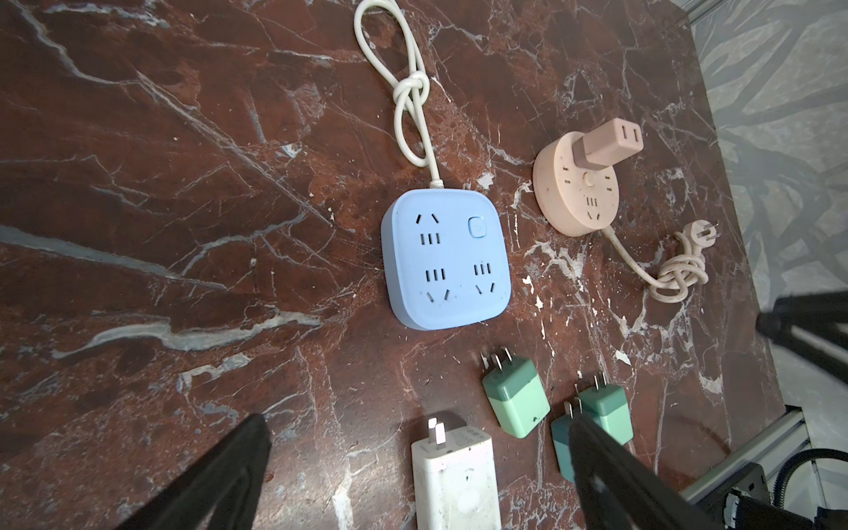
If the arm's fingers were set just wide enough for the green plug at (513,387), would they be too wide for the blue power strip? no
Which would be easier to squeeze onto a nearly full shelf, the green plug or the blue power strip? the green plug
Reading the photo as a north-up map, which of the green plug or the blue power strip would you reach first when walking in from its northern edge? the blue power strip
